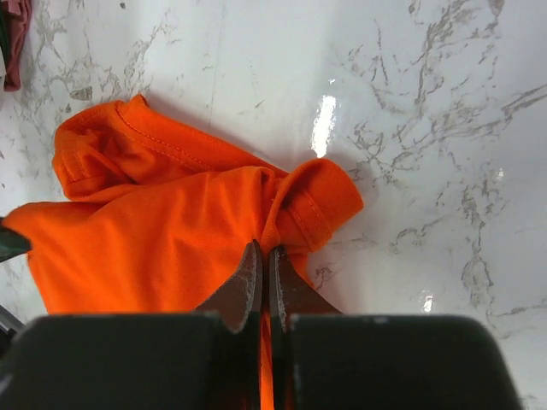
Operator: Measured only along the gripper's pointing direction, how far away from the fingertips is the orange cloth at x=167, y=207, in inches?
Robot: 1.2 inches
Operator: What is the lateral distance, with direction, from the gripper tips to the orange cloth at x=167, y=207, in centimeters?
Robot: left 5.2 centimeters
